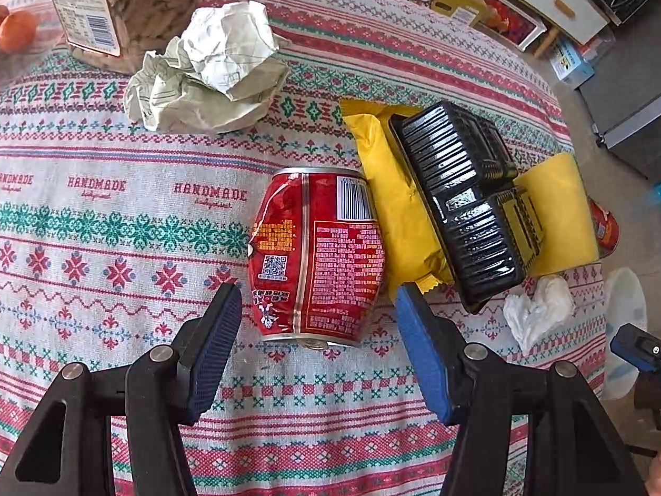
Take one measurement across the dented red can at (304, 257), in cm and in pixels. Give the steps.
Physical size ≈ 6.1 cm
Endpoints: (249, 255), (384, 260)
Size in pixels = √((384 - 249)² + (260 - 255)²) = 135 px
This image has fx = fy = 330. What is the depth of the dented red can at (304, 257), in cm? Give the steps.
Distance from the camera = focal length · physical size / size in pixels = 330 · 6.1 / 135 = 14.9 cm
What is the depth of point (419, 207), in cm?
15.7
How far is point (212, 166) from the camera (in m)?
0.180
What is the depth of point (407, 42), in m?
0.274
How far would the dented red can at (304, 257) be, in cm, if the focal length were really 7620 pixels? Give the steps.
Distance from the camera = focal length · physical size / size in pixels = 7620 · 6.1 / 135 = 344.3 cm
